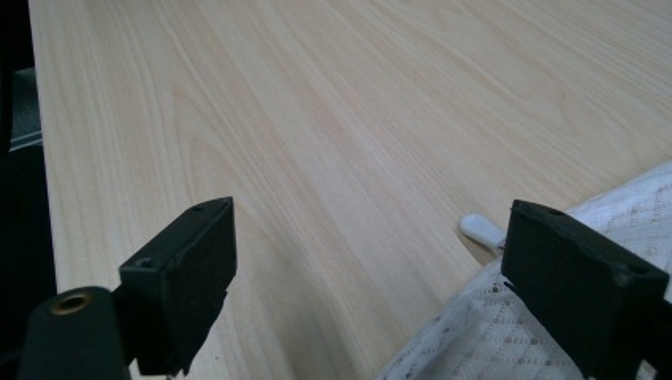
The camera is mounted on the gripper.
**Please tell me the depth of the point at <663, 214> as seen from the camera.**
roughly 13.1 centimetres

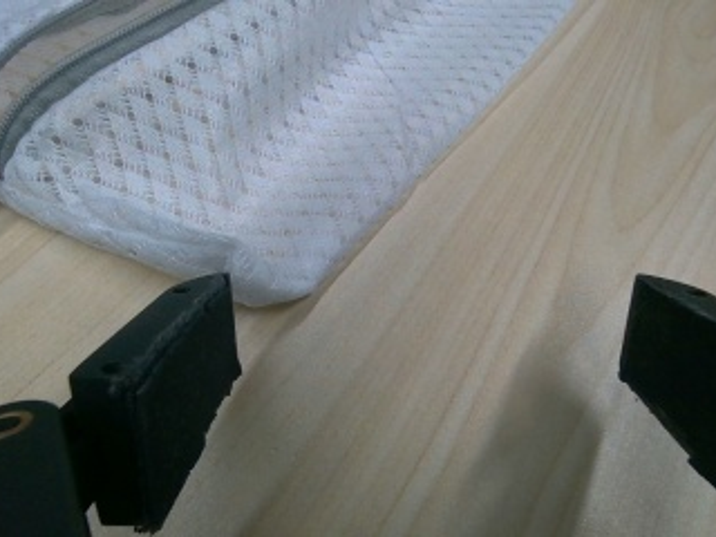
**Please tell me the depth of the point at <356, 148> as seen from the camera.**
roughly 14.1 centimetres

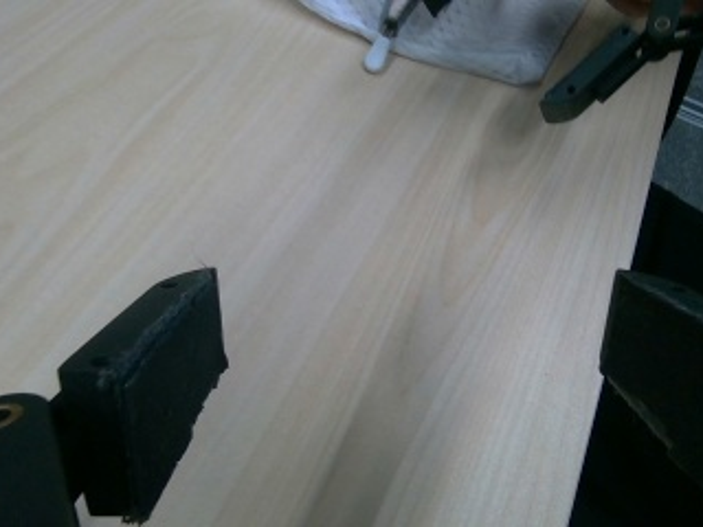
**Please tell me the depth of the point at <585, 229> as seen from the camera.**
roughly 21.4 centimetres

